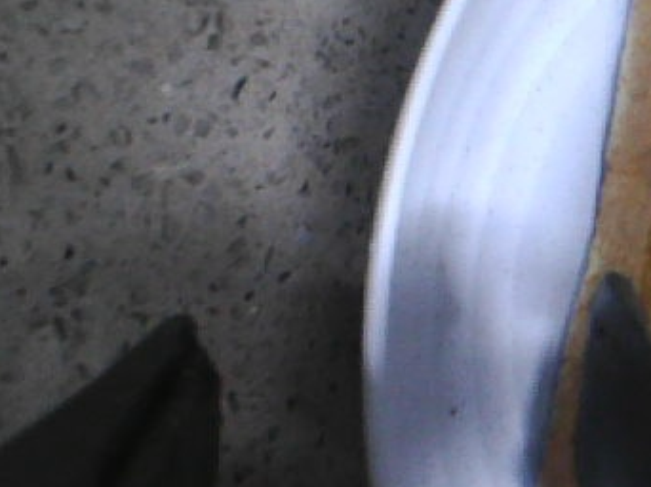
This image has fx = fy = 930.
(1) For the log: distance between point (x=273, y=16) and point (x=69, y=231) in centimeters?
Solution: 4.8 cm
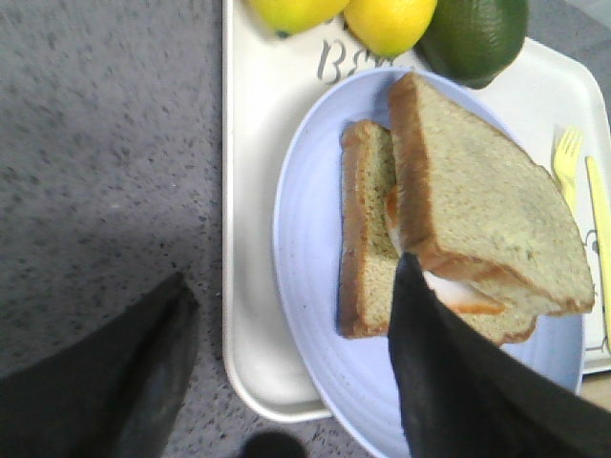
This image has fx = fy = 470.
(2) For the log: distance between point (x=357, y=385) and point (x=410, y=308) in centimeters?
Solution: 13.8 cm
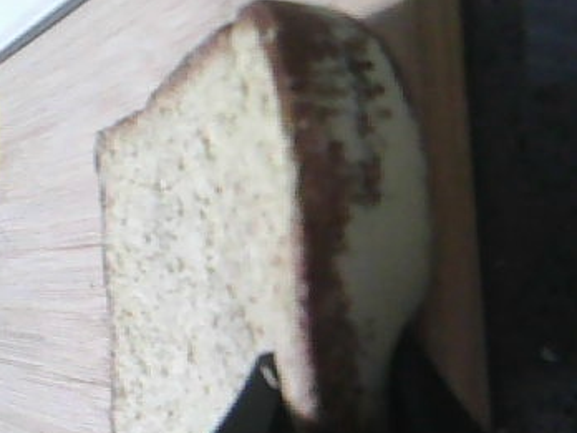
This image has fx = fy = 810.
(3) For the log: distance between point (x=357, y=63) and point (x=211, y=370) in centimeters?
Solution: 5.5 cm
